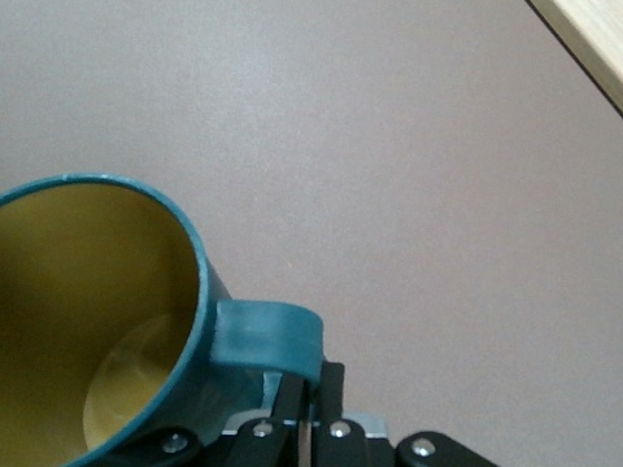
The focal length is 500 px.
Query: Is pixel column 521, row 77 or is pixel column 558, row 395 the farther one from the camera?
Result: pixel column 521, row 77
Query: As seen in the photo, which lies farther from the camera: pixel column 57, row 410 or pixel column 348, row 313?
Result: pixel column 348, row 313
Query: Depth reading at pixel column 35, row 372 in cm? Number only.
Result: 18
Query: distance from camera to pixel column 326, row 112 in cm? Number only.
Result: 29
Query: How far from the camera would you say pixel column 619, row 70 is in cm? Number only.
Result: 28
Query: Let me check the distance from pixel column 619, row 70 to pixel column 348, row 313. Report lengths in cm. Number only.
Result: 22
